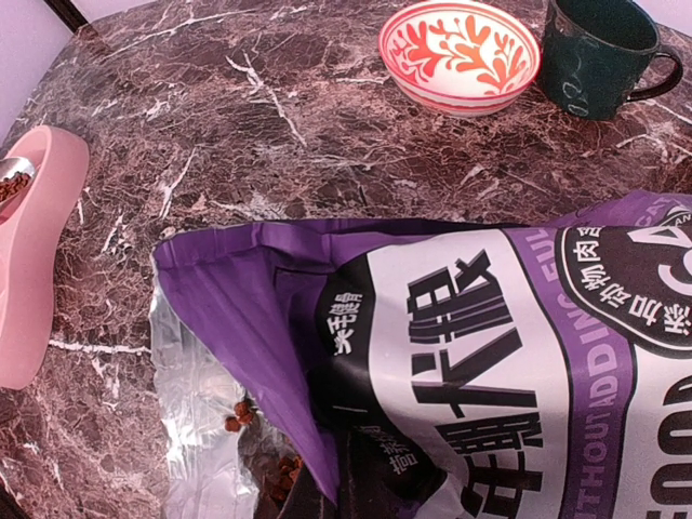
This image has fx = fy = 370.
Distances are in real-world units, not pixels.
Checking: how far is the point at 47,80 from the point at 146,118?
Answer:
Estimated: 37.0 centimetres.
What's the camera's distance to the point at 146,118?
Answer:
34.1 centimetres or so.
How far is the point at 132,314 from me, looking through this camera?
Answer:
The camera is 26.7 centimetres from the point at 132,314.
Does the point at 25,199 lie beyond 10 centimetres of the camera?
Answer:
yes
